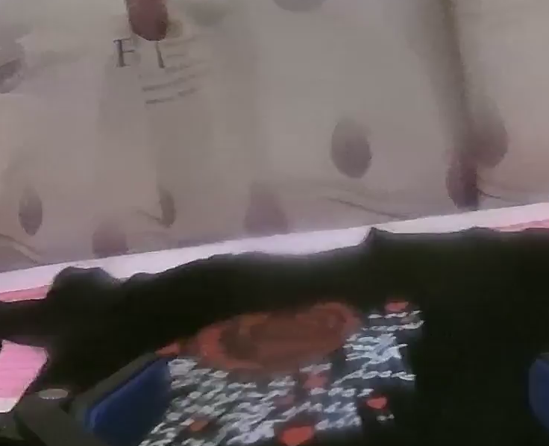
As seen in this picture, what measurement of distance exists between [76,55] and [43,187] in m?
0.210

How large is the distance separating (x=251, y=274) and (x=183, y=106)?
277mm

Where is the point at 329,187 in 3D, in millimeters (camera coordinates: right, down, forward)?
(74, -48, 752)

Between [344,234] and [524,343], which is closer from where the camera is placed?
[524,343]

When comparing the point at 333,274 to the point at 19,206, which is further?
the point at 19,206

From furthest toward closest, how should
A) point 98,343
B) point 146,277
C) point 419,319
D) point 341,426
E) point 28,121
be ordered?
1. point 28,121
2. point 146,277
3. point 98,343
4. point 419,319
5. point 341,426

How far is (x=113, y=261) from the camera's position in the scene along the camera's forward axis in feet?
2.678

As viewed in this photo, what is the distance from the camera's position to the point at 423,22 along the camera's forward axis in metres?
0.664

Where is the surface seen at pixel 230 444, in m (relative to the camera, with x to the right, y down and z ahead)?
(-0.030, 0.136, 0.328)

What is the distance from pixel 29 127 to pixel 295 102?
16.26 inches

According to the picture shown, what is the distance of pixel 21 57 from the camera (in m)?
0.760

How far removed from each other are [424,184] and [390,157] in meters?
0.059

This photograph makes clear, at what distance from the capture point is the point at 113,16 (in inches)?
28.58

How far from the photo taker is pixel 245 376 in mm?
410

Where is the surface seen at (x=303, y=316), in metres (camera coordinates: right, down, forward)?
(0.025, 0.083, 0.492)

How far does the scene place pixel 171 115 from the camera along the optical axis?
75.5cm

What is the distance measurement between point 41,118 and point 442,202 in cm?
60.0

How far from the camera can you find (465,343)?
0.375 meters

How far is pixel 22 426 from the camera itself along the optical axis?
0.081 metres

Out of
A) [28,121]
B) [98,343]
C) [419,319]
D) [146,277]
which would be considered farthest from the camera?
[28,121]

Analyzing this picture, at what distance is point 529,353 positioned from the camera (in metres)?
0.336

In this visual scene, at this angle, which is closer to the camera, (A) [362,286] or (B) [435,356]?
(B) [435,356]

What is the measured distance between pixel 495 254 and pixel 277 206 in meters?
0.344
